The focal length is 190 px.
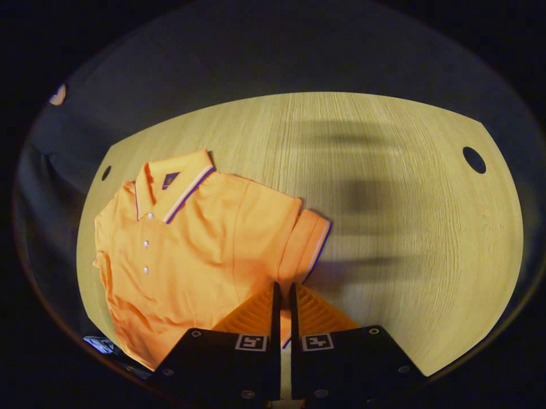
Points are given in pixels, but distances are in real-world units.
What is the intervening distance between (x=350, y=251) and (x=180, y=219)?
0.673ft

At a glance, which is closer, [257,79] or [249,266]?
[249,266]

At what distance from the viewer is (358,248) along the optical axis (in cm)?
15.4

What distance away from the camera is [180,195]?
224 millimetres

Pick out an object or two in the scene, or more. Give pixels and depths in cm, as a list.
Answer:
- orange polo shirt (189, 249): 19.4 cm
- wooden table (398, 239): 14.5 cm

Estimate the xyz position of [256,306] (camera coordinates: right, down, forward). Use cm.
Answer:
(-1.2, 7.5, 10.1)

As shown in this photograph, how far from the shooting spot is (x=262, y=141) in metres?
0.231

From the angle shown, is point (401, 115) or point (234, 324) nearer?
point (234, 324)

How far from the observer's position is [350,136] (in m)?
0.200

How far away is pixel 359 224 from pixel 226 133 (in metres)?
0.236

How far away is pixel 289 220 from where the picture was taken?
166mm

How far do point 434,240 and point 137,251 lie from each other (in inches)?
15.46

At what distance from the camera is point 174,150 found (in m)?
0.283

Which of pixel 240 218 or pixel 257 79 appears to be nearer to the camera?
pixel 240 218

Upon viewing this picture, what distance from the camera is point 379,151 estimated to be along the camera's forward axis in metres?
0.183

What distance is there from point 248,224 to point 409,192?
180 millimetres

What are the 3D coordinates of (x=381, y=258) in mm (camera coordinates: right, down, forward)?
(103, 58, 144)

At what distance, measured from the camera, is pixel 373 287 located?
13.5 centimetres
